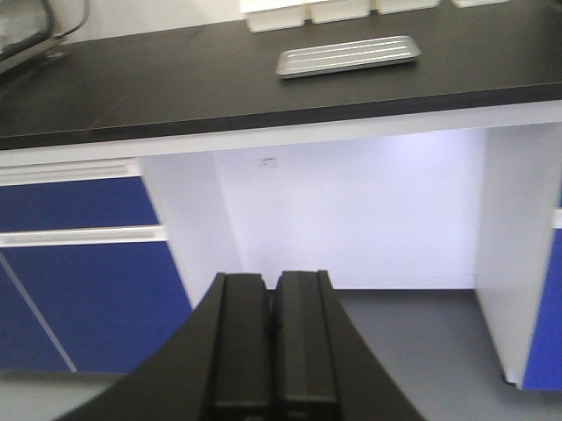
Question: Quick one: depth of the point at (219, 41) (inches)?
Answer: around 42 in

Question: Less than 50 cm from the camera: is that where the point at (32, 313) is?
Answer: nope

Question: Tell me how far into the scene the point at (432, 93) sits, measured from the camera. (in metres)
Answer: around 0.59 m

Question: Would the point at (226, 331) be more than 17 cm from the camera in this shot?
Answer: nope

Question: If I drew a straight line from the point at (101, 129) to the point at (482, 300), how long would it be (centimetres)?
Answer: around 105 cm

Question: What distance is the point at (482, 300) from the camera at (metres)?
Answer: around 1.18 m

